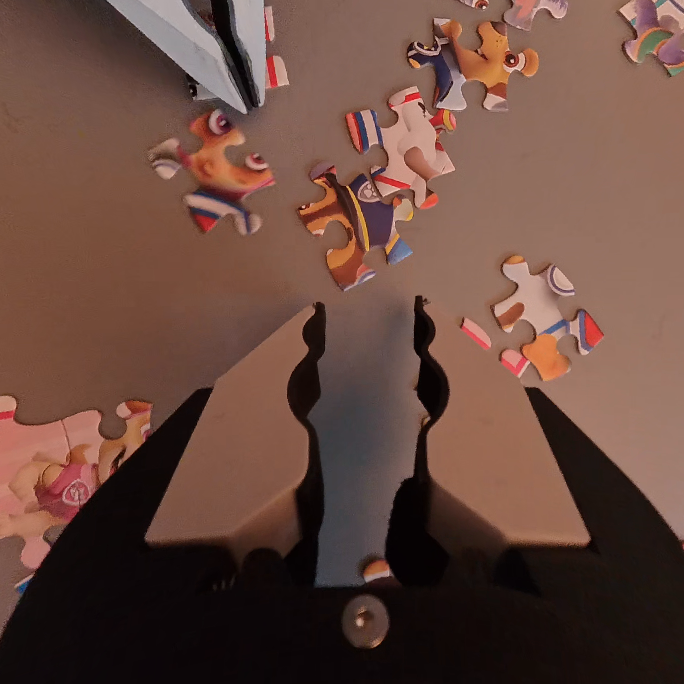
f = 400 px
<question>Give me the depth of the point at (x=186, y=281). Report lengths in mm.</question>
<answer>163 millimetres</answer>
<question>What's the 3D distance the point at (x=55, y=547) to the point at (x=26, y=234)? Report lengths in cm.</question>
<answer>14.4 centimetres</answer>
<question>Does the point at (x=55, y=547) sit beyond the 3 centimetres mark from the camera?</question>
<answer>yes</answer>
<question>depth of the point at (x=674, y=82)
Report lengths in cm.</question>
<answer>16.9 centimetres</answer>
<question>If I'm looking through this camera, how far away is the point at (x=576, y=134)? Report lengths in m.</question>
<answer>0.168 metres</answer>
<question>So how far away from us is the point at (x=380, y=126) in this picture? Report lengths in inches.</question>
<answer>6.6 inches</answer>
